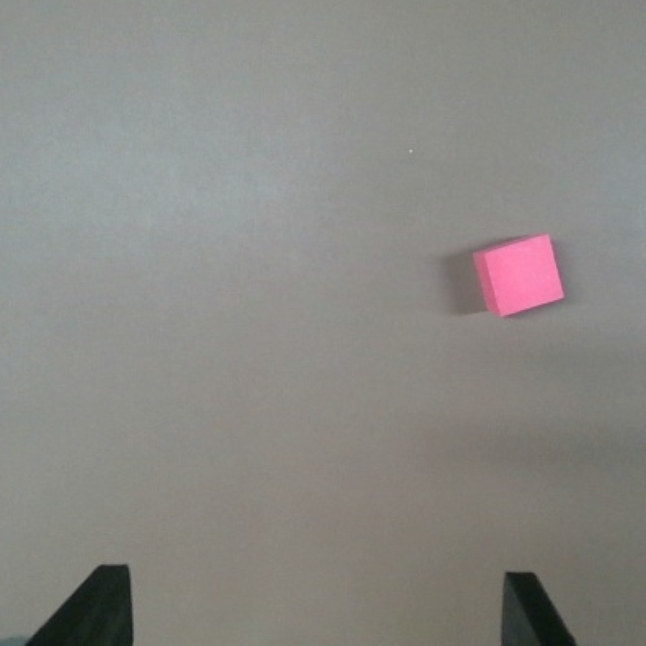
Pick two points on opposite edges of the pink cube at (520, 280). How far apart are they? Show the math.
Actual span ≈ 6.1 cm
Edges: (510, 242), (528, 309)
Apparent span = sqrt((528 - 510)^2 + (309 - 242)^2) = 69 px
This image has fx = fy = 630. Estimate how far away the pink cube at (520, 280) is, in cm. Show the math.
Distance = focal length * actual span / apparent span = 630 * 6.1 / 69 = 55.7 cm
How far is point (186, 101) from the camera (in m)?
0.599
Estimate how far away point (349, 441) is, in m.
0.656
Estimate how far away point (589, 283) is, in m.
0.620
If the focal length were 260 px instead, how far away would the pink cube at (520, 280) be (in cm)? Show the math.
Distance = focal length * actual span / apparent span = 260 * 6.1 / 69 = 23.0 cm
